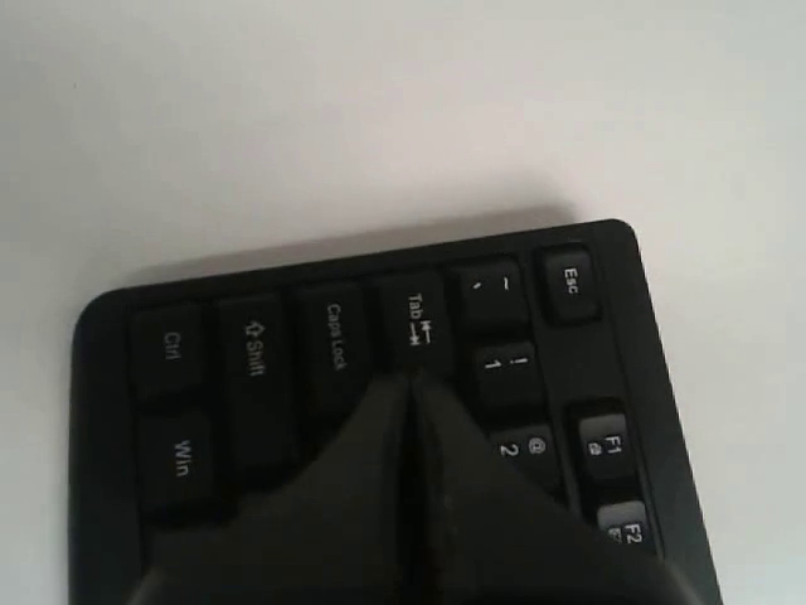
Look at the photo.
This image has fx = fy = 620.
Q: If the camera's axes are x right, y down, z forward, what are the coordinates of the key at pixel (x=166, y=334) relative to the camera, in centimetres?
A: (-5.4, 1.3, 14.4)
